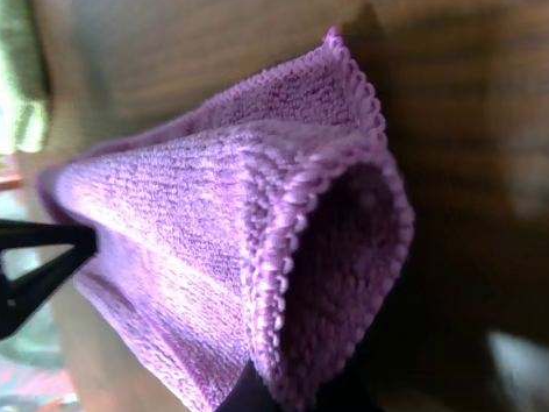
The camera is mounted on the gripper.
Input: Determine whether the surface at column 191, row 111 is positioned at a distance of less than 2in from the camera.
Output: no
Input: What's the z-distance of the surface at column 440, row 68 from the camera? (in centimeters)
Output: It's about 5.9cm away.
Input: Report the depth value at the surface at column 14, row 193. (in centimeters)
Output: Approximately 106.4cm.
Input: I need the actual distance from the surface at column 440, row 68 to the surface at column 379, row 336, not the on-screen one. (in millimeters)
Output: The distance is about 56mm.
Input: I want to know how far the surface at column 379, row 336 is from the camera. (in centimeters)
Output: That's 8.2cm.
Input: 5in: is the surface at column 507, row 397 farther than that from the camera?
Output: no
